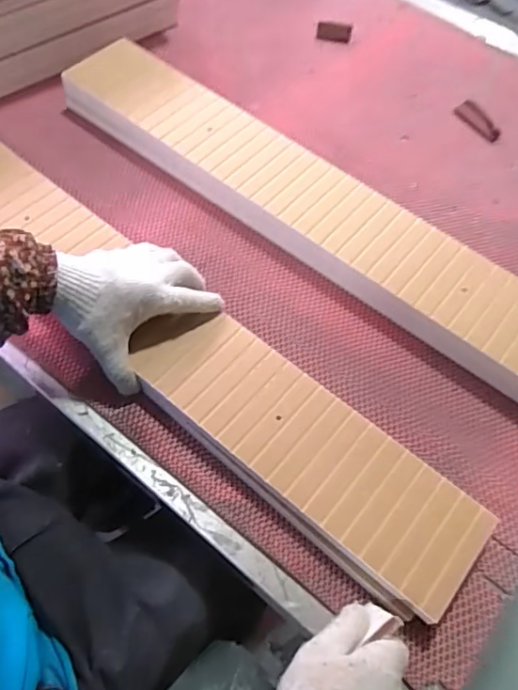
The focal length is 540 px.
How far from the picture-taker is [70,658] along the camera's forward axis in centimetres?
44.0

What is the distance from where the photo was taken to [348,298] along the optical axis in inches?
24.66

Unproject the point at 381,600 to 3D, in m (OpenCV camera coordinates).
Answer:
(0.102, 0.215, 0.443)

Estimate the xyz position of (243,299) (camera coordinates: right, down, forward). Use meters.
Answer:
(-0.019, -0.050, 0.612)

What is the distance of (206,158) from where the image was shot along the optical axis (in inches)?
25.47

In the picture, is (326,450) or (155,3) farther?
(155,3)

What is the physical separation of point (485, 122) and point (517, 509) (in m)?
0.541

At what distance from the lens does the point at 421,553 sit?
451mm

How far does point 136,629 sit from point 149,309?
293 mm

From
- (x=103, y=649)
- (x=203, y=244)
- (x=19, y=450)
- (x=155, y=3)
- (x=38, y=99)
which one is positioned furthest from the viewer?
(x=155, y=3)

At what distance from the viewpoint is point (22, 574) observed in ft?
1.528

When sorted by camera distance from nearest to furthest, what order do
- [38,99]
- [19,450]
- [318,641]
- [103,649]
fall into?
[318,641] → [103,649] → [19,450] → [38,99]

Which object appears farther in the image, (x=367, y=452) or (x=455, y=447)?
(x=455, y=447)

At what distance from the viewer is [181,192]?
67.3 cm

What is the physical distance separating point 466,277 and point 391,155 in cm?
24.6

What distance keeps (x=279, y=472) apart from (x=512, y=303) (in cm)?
31.4

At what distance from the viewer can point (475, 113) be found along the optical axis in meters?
0.801

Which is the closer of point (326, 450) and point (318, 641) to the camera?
point (318, 641)

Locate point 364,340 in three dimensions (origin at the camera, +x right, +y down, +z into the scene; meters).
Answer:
(0.114, -0.003, 0.603)

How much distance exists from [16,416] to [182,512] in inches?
8.78

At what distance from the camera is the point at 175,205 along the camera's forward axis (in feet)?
2.191

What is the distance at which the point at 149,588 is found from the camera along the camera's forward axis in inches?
19.02

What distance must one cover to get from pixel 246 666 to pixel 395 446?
0.736 metres
